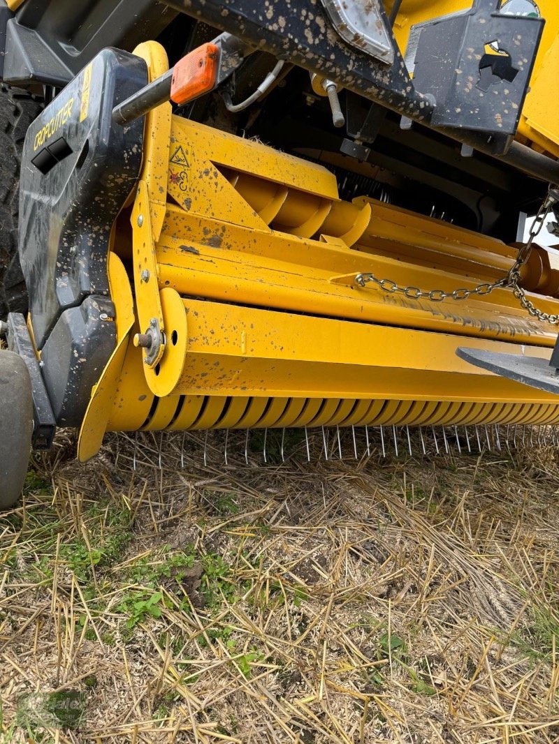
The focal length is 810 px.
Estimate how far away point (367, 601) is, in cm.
198.9
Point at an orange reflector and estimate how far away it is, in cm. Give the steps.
Position in the image: (195, 74)
Edges: (175, 102), (215, 45)
Span in pixels = sqrt((215 - 175)^2 + (102 - 45)^2) = 70 px
Real span ≈ 11.4 cm
Depth = focal length * real span / span in pixels = 810 * 11.4 / 70 = 131.9 cm
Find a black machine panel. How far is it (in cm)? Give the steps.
Position in the image: (78, 225)
Edges: (57, 421), (105, 49)
Span in pixels = sqrt((105 - 57)^2 + (421 - 49)^2) = 375 px
Real span ≈ 85.4 cm
Depth = focal length * real span / span in pixels = 810 * 85.4 / 375 = 184.5 cm
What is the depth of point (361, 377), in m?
1.98
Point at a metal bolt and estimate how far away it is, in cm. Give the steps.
Position in the image: (335, 103)
Edges: (328, 80), (339, 126)
Span in pixels = sqrt((339 - 328)^2 + (126 - 80)^2) = 47 px
Real span ≈ 9.2 cm
Depth = focal length * real span / span in pixels = 810 * 9.2 / 47 = 158.6 cm
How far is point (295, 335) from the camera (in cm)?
181.2
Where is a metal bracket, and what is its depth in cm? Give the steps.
Position in the image: (147, 276)
Edges: (140, 182), (154, 365)
Span in pixels = sqrt((154 - 140)^2 + (365 - 182)^2) = 184 px
Real span ≈ 39.5 cm
Depth = focal length * real span / span in pixels = 810 * 39.5 / 184 = 173.9 cm
